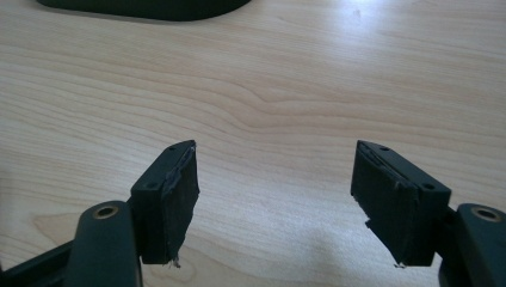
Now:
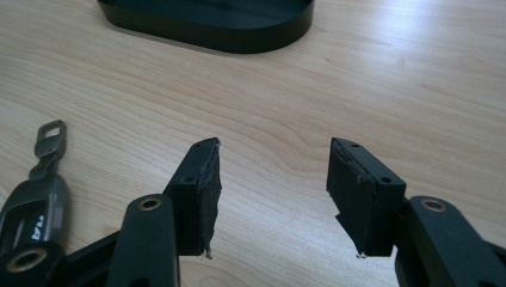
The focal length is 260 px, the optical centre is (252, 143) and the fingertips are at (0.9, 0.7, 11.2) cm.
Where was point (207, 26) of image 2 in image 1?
out of view
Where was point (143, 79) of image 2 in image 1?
[79, 56]
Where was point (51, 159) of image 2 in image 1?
out of view
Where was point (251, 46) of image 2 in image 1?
[199, 11]
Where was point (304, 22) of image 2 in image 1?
out of view
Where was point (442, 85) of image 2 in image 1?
[398, 30]
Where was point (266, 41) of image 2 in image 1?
[216, 4]
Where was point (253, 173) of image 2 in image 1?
[206, 136]
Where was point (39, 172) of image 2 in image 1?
out of view
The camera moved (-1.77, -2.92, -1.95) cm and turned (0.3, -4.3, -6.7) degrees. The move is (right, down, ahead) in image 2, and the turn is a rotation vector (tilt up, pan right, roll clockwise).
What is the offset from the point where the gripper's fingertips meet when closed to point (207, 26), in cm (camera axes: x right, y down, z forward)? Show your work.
Same point in image 1: out of view, so can't triangulate
Estimated depth ≈ 26.7 cm
Right of the camera = (x - centre x) · depth / focal length = (207 - 252) · 26.7 / 260 = -4.6 cm
Down from the camera = (y - centre y) · depth / focal length = (26 - 143) · 26.7 / 260 = -12.0 cm
From the fingertips = (right, down, depth) - fingertips = (-4.6, -12.0, 26.7) - (0.9, 0.7, 11.2) = (-5.5, -12.7, 15.5) cm
Between the fingers? no
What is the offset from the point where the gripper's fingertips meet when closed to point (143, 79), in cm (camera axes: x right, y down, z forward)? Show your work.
Same point in image 1: (79, 56)
Lens distortion: small
Corrected for the turn = (79, 56) rotated by (-0.3, 4.3, 6.7) degrees = (117, 44)
Parallax in y = 44 - 79 = -35 px
Pixels from centre = 44 - 143 = -99 px
Depth = (focal length · move down - pixels from centre · move ahead) / parallax = (260 · (-2.92) - (-99) · (-1.95)) / (-35) = (-759.2 - 193.05) / (-35) = -952.25 / (-35) = 27.2 cm
Right of the camera = (x - centre x) · depth / focal length = (143 - 252) · 27.2 / 260 = -11.4 cm
Down from the camera = (y - centre y) · depth / focal length = (79 - 143) · 27.2 / 260 = -6.7 cm
From the fingertips = (right, down, depth) - fingertips = (-11.4, -6.7, 27.2) - (0.9, 0.7, 11.2) = (-12.3, -7.4, 16.0) cm
Between the fingers? no
